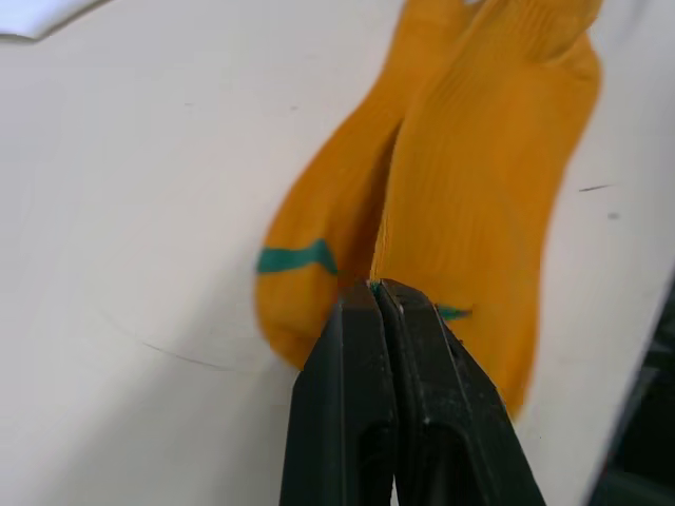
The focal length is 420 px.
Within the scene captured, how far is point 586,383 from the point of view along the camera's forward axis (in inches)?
5.58

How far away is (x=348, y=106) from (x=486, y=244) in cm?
9.3

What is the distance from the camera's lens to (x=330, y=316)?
0.255ft

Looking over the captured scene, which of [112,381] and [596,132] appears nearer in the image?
[112,381]

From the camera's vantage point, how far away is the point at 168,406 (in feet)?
0.418

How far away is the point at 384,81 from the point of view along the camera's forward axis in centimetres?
18.1

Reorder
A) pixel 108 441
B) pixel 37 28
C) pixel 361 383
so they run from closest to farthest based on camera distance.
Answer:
pixel 361 383
pixel 108 441
pixel 37 28

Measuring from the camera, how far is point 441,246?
0.410 ft

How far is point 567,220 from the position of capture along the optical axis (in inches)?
6.72

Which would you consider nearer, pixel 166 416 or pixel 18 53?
pixel 166 416

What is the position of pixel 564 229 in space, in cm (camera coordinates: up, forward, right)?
(0.9, 16.9, 9.3)

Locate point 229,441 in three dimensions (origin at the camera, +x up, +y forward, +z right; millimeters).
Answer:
(-57, 124, -33)

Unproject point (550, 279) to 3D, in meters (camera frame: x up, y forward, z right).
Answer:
(-0.010, 0.156, 0.080)

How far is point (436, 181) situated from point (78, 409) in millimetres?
131

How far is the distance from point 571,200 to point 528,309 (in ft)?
0.214

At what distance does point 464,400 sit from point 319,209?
0.283 feet

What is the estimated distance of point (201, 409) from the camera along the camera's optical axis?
128mm

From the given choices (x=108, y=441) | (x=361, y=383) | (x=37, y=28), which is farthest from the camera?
(x=37, y=28)

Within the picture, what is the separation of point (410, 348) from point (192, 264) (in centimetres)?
10.2

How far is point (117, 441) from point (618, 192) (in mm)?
215

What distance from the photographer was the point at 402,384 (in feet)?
0.212

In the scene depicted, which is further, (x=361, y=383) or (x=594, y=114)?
(x=594, y=114)

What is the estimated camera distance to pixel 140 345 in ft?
0.441
